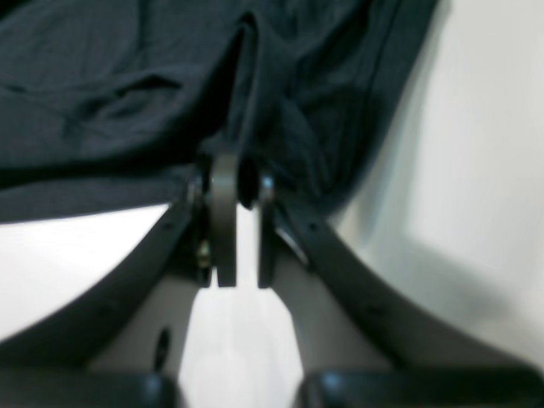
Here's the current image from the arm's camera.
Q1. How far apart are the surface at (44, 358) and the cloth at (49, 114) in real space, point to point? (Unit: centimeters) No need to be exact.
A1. 16 cm

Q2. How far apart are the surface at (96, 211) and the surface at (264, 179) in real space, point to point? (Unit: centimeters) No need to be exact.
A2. 12 cm

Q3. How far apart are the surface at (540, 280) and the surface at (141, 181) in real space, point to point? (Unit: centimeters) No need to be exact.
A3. 18 cm

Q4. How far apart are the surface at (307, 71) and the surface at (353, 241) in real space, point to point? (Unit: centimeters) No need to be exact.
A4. 9 cm

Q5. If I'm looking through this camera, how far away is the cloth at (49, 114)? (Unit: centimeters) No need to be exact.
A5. 15 cm

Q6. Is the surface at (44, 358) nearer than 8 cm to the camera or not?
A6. yep

